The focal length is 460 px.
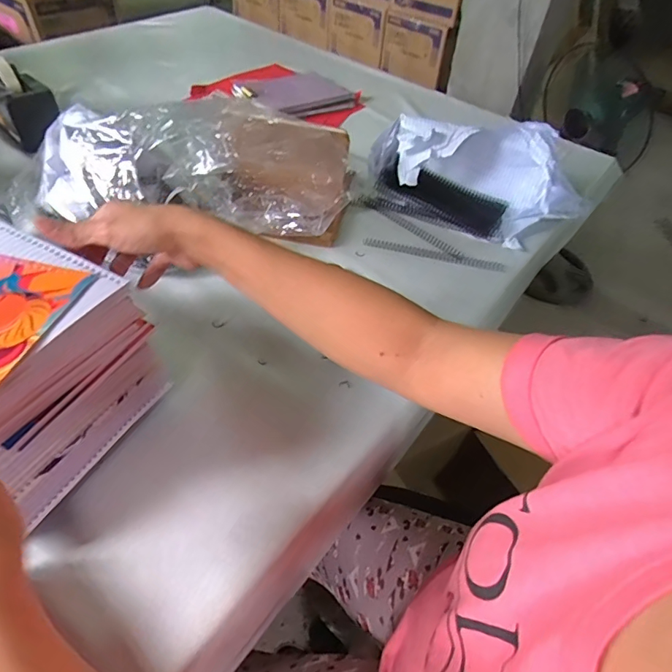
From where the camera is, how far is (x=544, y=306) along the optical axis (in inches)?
68.51

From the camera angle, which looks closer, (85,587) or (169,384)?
(85,587)

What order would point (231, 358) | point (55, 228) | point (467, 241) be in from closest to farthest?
point (55, 228)
point (231, 358)
point (467, 241)

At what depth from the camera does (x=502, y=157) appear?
753 millimetres

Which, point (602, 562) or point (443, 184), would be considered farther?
point (443, 184)

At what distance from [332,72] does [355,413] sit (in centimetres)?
94.4

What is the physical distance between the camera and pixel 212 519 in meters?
0.42

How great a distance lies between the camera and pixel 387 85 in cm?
105.5

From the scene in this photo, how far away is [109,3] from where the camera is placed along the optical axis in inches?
58.79

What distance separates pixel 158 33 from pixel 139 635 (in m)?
1.50

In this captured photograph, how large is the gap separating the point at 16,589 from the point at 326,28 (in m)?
2.11

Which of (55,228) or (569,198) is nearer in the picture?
(55,228)

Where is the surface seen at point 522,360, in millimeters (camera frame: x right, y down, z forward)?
(115, 15, 285)

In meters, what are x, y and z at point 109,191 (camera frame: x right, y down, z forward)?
(-0.266, -0.171, 0.543)

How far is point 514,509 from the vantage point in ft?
0.96

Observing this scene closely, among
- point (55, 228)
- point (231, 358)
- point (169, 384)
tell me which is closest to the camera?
point (55, 228)

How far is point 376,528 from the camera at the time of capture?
0.60 m

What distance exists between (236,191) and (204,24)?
903 millimetres

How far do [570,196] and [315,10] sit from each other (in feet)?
5.04

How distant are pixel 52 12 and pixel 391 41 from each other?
1125 mm

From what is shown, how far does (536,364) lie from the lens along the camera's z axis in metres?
0.28

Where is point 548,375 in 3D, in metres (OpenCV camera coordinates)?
(0.127, 0.023, 0.275)

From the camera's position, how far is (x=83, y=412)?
1.324 feet
